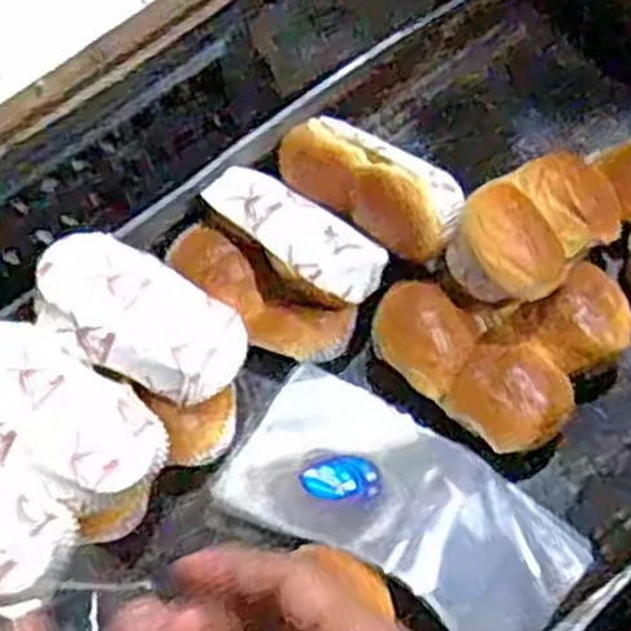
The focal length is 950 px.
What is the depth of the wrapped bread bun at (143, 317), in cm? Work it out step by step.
Endpoints: (37, 264), (242, 367)
Actual span ≈ 14.9 cm
Span in the image = √((242 − 37)² + (367 − 264)²) = 229 px
Depth = focal length × actual span ÷ span in the image = 950 × 14.9 ÷ 229 = 61.8 cm
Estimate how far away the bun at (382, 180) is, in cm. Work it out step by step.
Endpoints: (279, 143), (452, 229)
Actual span ≈ 13.5 cm
Span in the image = √((452 − 279)² + (229 − 143)²) = 193 px
Depth = focal length × actual span ÷ span in the image = 950 × 13.5 ÷ 193 = 66.5 cm
